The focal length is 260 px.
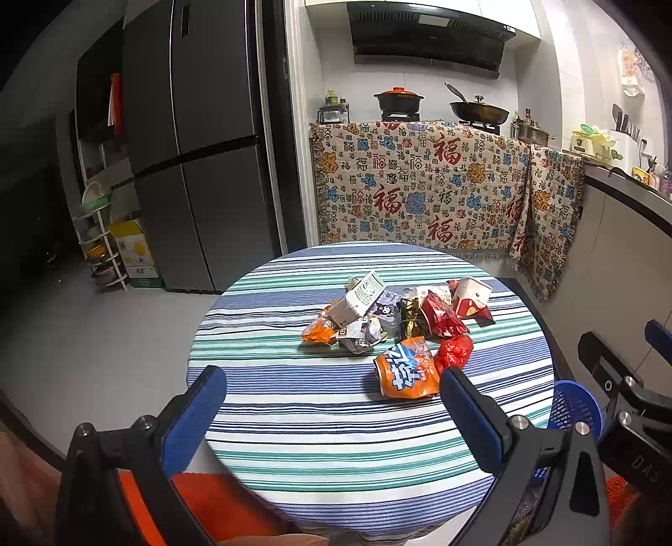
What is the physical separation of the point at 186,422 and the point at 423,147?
1.096 m

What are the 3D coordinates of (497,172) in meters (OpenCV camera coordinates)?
(0.710, -0.509, 0.859)

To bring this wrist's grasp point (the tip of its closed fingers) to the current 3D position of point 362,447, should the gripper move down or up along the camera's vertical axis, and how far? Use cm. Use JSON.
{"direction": "down", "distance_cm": 15.2}

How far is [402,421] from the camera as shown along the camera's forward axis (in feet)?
0.953

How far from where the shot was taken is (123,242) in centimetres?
140.6

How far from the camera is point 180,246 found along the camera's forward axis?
1.284m

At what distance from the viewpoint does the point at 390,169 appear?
0.951m

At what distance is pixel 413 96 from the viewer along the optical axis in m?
0.951

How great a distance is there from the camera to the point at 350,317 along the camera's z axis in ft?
1.240

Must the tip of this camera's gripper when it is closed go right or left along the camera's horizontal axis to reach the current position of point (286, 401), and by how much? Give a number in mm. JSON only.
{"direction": "left", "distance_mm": 63}

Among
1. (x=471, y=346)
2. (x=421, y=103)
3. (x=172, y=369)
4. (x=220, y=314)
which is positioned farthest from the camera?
(x=421, y=103)

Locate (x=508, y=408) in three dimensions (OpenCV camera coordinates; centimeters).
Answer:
(25.0, 16.8, 27.4)

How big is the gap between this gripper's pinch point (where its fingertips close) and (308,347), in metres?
0.286

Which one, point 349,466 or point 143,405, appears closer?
point 349,466

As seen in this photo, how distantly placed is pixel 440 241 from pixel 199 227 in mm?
1208

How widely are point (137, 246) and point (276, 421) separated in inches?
69.71

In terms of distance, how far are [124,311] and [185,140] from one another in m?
1.255

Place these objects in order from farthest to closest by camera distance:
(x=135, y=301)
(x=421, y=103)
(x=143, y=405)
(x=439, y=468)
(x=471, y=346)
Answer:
(x=135, y=301)
(x=421, y=103)
(x=143, y=405)
(x=471, y=346)
(x=439, y=468)

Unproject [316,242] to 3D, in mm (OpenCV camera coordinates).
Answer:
(-75, -224, 1174)

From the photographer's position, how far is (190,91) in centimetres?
77.8

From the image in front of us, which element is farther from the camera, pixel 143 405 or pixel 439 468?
pixel 143 405

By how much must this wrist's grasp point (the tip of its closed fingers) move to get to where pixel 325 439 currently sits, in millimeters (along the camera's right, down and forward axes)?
(-9, 147, 146)

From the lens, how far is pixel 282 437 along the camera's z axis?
0.279m

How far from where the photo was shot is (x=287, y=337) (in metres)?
0.431

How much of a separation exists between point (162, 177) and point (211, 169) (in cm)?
34.8

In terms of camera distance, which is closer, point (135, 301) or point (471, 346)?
point (471, 346)

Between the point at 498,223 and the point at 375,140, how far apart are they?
67.2 centimetres
